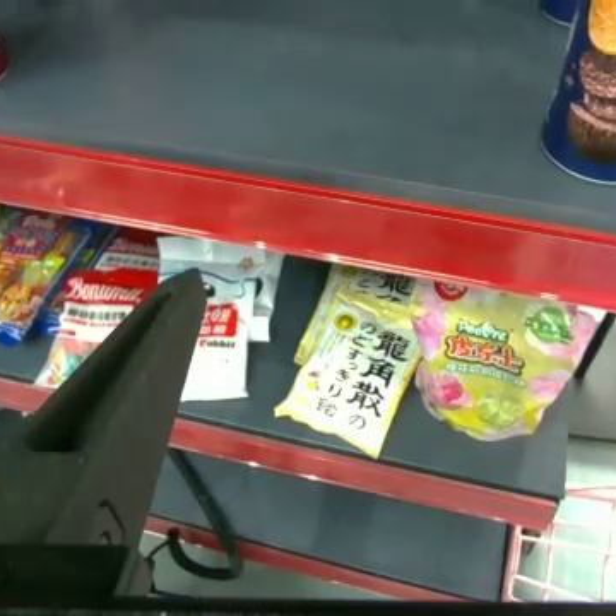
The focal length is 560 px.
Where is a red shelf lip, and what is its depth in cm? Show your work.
Location: (519, 255)
Opposite edges: (293, 252), (304, 185)
Size in the image = sqrt((304 - 293)^2 + (252 - 185)^2) = 68 px
Actual size: about 3.8 cm
Distance from the camera = focal length * actual size / size in the image = 560 * 3.8 / 68 = 31.3 cm
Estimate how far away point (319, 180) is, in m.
0.292
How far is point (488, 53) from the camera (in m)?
0.362
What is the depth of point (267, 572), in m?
1.002
